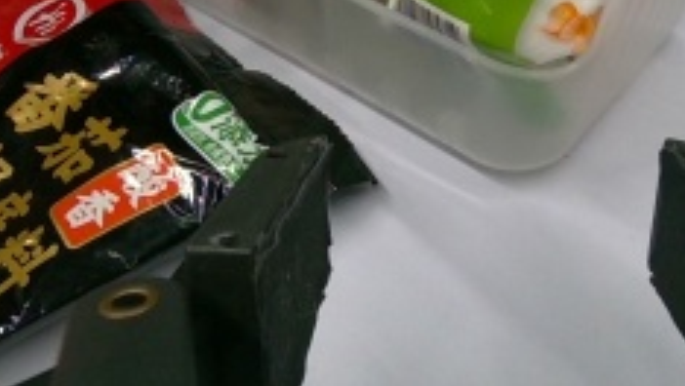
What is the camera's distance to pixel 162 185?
177 mm

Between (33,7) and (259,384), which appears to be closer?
(259,384)

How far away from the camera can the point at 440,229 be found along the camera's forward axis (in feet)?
0.62

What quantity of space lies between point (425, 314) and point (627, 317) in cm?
5.4

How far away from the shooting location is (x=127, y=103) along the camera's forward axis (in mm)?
191

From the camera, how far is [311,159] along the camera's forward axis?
92 mm

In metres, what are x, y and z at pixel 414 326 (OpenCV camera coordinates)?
(0.020, 0.035, 0.171)

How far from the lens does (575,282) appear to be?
0.570 ft

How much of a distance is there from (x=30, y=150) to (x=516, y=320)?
5.55 inches

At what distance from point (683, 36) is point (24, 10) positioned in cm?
24.9

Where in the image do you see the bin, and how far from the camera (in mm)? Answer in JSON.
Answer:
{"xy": [513, 95], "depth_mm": 166}

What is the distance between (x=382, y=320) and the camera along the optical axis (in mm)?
173

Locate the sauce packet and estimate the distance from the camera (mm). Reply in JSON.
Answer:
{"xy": [30, 179], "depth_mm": 183}

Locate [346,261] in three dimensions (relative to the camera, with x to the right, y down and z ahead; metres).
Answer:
(0.002, 0.019, 0.186)

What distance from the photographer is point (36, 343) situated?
0.18 metres

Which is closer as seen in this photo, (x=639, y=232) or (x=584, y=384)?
(x=584, y=384)

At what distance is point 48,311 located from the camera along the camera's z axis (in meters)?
0.16

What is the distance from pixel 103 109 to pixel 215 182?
43 mm

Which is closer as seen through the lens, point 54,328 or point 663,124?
point 54,328
